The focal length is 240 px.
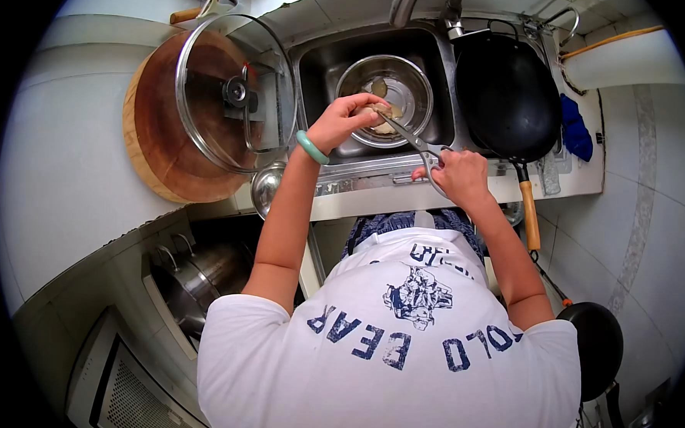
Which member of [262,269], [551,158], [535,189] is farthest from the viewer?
[535,189]

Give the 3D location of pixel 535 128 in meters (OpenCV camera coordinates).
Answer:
(0.518, -0.236, 0.448)

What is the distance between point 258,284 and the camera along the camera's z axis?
1.140ft

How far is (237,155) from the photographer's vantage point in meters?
0.48

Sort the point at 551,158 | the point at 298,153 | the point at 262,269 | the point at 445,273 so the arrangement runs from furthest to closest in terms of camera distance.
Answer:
the point at 551,158 > the point at 262,269 > the point at 298,153 > the point at 445,273

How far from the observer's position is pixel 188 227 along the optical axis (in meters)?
0.82

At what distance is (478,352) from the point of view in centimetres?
17.0

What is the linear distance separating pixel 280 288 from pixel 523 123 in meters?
0.71

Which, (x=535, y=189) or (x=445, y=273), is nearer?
(x=445, y=273)

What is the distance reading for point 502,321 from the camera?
199 millimetres

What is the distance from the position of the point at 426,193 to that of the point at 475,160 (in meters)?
0.24

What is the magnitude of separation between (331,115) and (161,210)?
1.198ft

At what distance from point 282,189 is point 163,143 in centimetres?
23.0

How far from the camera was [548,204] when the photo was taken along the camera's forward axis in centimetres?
77.0

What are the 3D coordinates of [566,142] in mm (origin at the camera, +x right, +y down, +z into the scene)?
(608, -201, 399)

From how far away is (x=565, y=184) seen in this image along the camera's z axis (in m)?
0.43

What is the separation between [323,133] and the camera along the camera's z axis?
1.033 feet

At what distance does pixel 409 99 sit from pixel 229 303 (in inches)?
27.59

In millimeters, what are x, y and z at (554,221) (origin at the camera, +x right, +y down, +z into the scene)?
(944, 31, 738)

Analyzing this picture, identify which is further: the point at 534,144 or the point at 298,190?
the point at 534,144

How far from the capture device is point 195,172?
37.6cm

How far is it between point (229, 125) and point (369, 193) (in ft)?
1.23

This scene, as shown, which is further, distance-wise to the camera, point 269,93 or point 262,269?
point 269,93
